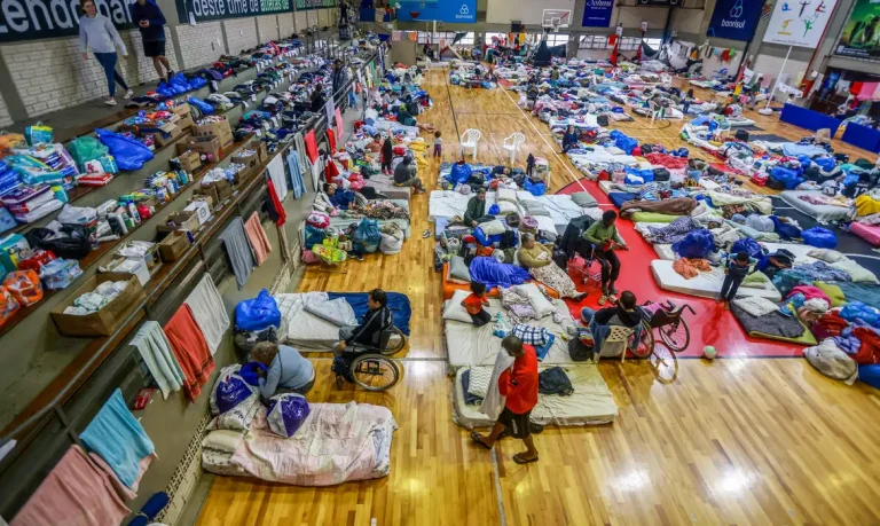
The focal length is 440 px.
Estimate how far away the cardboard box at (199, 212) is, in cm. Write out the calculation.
Edge pixels: (189, 203), (209, 218)
True size ≈ 27.1 cm
Apparent size = sqrt((209 - 189)^2 + (218 - 203)^2) = 25 px
Distance = focal length * true size / apparent size = 440 * 27.1 / 25 = 477.0 cm
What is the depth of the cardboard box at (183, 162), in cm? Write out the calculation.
Edge pixels: (169, 161), (201, 161)
True size ≈ 38.6 cm
Apparent size = 201 - 169 = 32 px
Distance = focal length * true size / apparent size = 440 * 38.6 / 32 = 530.8 cm
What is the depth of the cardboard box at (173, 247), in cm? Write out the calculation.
Edge pixels: (160, 257), (187, 235)
True size ≈ 32.0 cm
Apparent size = sqrt((187 - 160)^2 + (257 - 235)^2) = 35 px
Distance = focal length * true size / apparent size = 440 * 32.0 / 35 = 402.3 cm
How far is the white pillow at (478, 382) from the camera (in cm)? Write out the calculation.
Edge pixels: (489, 366), (482, 398)
True size ≈ 38.4 cm
Apparent size = sqrt((489 - 482)^2 + (398 - 366)^2) = 33 px
Distance = focal length * true size / apparent size = 440 * 38.4 / 33 = 512.0 cm
